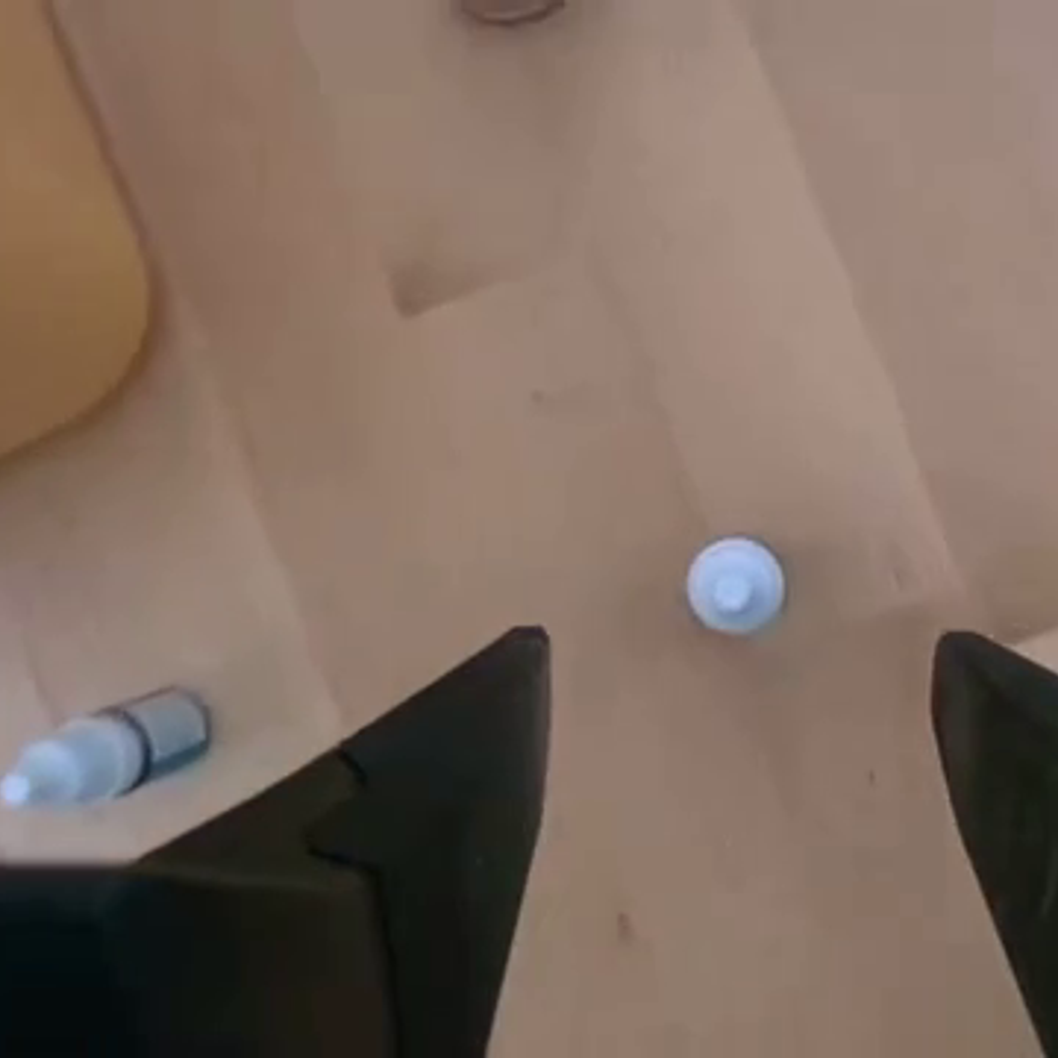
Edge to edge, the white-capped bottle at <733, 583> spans 0.7 in.
